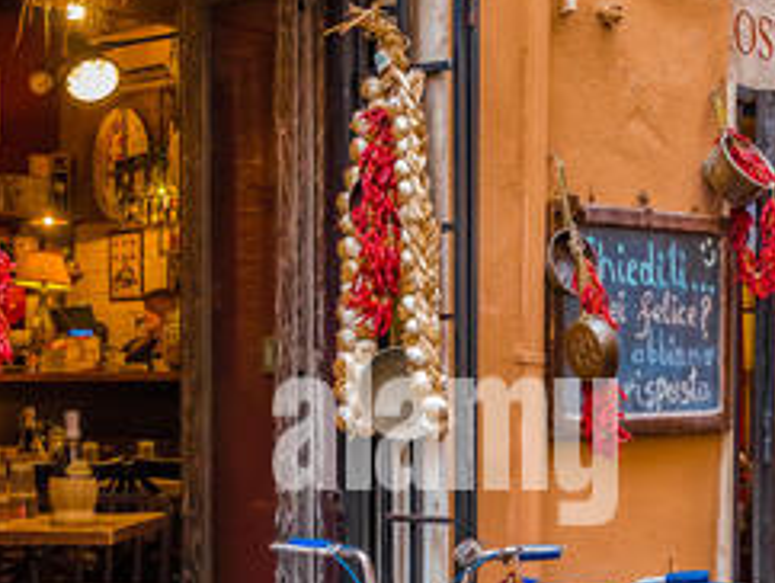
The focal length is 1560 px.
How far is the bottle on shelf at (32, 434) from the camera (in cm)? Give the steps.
Edges: (32, 405), (33, 456)
True size: about 33.2 cm
Size in pixels = sqrt((33 - 32)^2 + (456 - 405)^2) = 51 px
Distance = focal length * true size / size in pixels = 1560 * 33.2 / 51 = 1015.5 cm
